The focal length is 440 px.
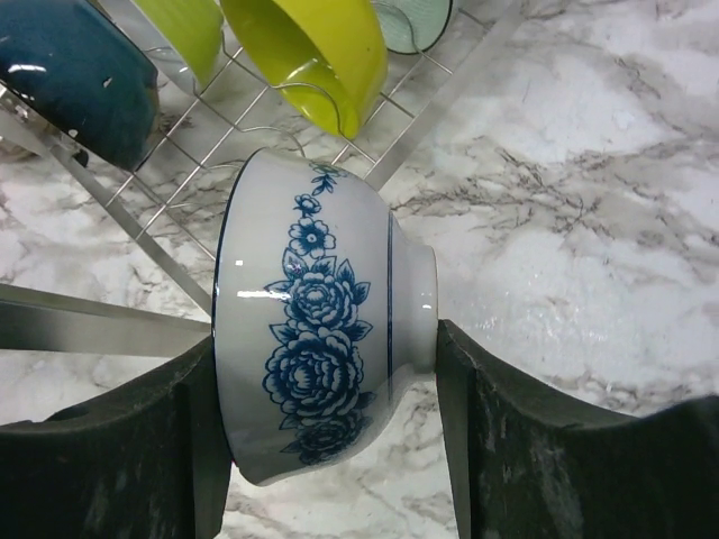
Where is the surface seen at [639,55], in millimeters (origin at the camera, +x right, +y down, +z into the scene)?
(194, -152, 305)

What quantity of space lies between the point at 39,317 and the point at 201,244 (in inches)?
8.52

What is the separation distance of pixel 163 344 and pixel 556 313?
0.235 metres

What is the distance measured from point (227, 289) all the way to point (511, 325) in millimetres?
229

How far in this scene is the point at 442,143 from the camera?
32.7cm

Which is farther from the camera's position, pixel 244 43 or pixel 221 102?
pixel 221 102

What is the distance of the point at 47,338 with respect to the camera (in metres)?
0.153

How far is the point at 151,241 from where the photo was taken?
36.9 cm

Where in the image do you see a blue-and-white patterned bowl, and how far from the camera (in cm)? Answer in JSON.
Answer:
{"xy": [320, 337], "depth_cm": 10.9}

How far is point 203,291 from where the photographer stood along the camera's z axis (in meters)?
0.349

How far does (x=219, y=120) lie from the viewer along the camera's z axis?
37.7cm

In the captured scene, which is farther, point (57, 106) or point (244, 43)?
point (244, 43)

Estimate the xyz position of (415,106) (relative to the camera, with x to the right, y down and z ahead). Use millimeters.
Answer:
(40, -128, 338)

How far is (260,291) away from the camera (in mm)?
108

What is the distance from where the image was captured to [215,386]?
0.115 meters

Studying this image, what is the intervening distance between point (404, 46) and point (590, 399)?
0.262 meters

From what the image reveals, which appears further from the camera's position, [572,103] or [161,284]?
[161,284]

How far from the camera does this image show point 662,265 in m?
0.277
